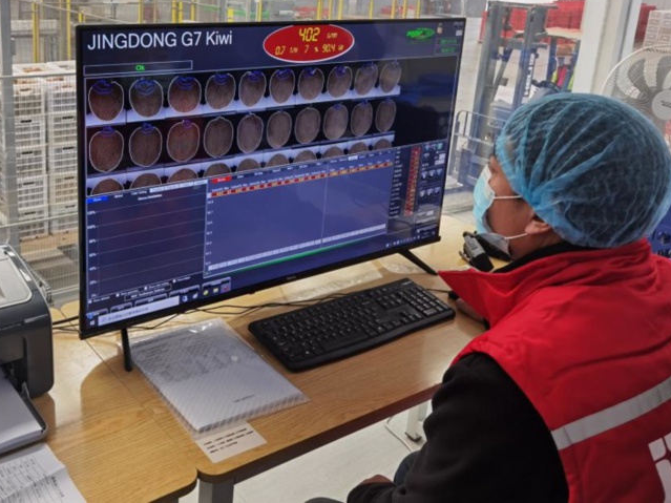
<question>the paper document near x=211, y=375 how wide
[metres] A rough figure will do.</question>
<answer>about 0.2 m</answer>
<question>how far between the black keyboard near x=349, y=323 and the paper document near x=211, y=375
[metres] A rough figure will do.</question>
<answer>about 0.3 m</answer>
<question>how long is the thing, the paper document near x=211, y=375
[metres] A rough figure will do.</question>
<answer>about 0.3 m</answer>
